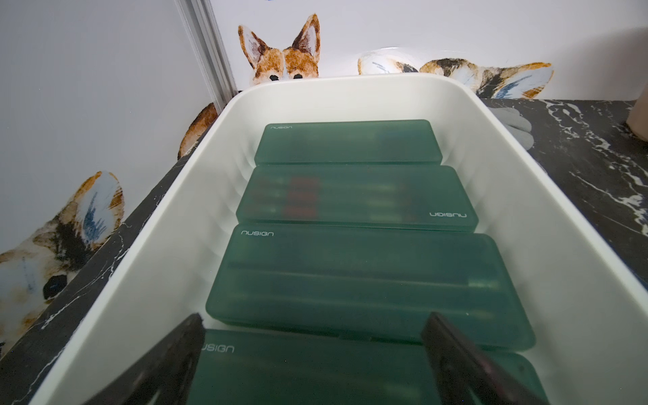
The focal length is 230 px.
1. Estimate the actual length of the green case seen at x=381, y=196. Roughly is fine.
about 19 centimetres
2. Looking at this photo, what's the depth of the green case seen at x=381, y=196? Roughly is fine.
about 20 centimetres
